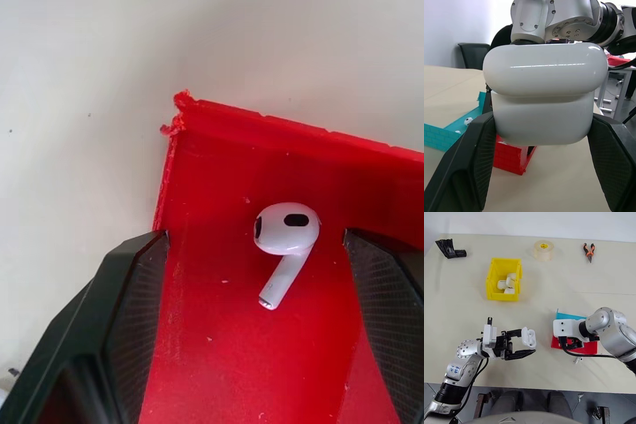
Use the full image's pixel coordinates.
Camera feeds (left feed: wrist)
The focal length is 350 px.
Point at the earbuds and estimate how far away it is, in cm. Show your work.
Location: (284, 237)
Endpoints: (254, 241), (303, 265)
Span in the image = sqrt((303 - 254)^2 + (265 - 241)^2) = 55 px
Physical span ≈ 1.6 cm
Distance from the camera = focal length * physical span / span in the image = 350 * 1.6 / 55 = 10.2 cm
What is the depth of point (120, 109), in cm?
10.3
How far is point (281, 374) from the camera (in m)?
0.119
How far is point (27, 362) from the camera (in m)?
0.060
